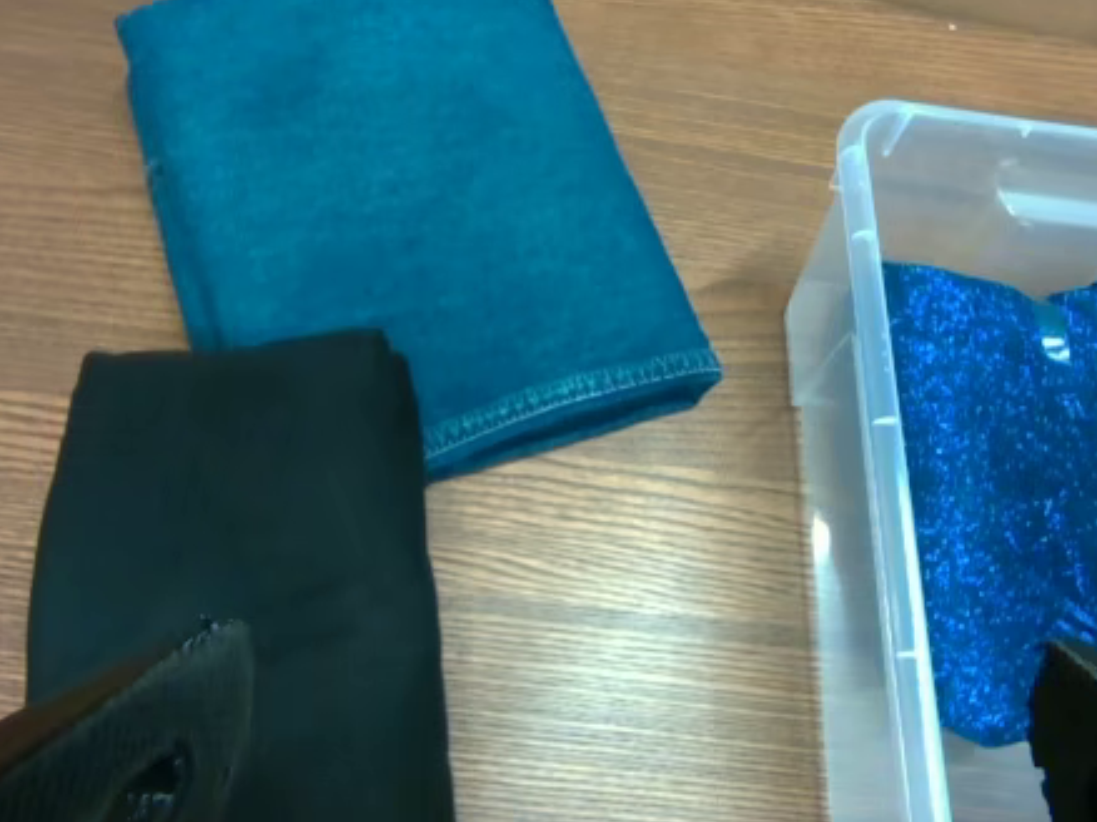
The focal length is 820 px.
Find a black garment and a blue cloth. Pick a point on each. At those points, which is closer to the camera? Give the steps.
Black garment: at (236, 492), depth ≈ 30.6 cm
Blue cloth: at (391, 186), depth ≈ 39.2 cm
Comparison: 30.6 < 39.2
Closer: black garment
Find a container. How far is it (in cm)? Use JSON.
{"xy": [1038, 204], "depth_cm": 39.4}
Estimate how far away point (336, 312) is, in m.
0.368
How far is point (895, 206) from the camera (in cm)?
40.0
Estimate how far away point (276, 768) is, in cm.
28.0
